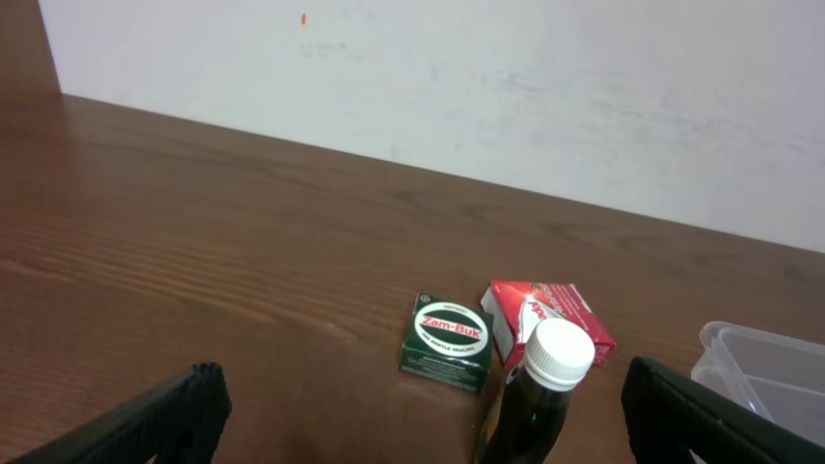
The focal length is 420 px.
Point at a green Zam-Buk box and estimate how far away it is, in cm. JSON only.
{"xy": [447, 342], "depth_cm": 29.7}
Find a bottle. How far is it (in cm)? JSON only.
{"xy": [525, 416], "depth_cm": 20.2}
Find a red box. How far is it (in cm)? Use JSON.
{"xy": [522, 302], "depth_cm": 33.5}
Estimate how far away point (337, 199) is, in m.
0.495
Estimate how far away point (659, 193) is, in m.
0.592
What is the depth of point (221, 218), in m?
0.419
